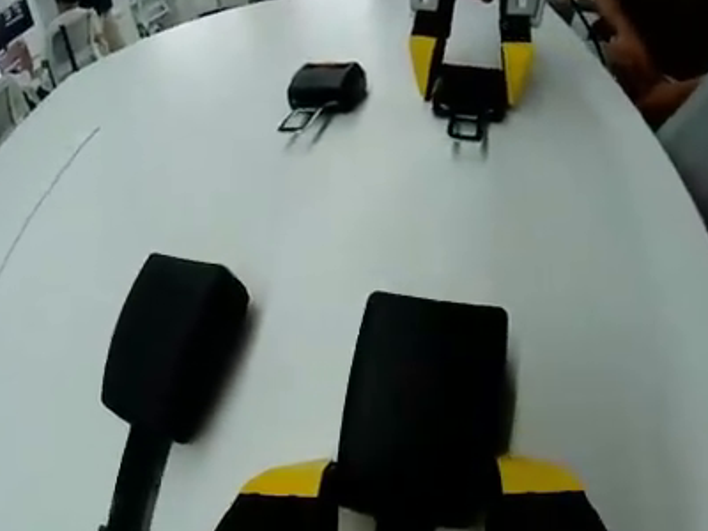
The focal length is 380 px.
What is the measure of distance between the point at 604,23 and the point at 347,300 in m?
0.979

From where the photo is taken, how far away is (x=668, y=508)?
0.273 ft

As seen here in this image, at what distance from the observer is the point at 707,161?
17.2 cm

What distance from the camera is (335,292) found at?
0.168 meters

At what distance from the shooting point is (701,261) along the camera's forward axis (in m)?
0.143

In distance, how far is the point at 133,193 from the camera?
248mm

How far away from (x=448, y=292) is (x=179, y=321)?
0.374 feet

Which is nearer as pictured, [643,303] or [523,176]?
[643,303]

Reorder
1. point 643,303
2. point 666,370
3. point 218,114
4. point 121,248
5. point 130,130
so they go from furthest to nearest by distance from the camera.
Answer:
point 130,130 > point 218,114 > point 121,248 > point 643,303 > point 666,370

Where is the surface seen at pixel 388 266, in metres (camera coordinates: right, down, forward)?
(0.016, 0.000, 0.172)

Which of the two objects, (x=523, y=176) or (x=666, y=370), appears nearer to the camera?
(x=666, y=370)

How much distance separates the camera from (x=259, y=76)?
331 millimetres

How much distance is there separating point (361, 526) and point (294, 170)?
0.193 m

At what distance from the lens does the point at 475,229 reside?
0.178 m

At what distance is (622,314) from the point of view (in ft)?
0.451

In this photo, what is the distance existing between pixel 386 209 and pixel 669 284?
156 mm

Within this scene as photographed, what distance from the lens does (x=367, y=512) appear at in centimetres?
9.5

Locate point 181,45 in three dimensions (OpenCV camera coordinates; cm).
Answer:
(-30.2, -36.7, 50.3)

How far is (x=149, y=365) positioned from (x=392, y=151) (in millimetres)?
178

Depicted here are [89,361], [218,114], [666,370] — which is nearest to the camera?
[666,370]

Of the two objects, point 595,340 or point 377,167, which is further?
point 377,167

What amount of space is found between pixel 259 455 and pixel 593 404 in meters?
0.134

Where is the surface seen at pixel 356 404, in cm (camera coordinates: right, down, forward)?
(0.0, 4.2, 10.7)
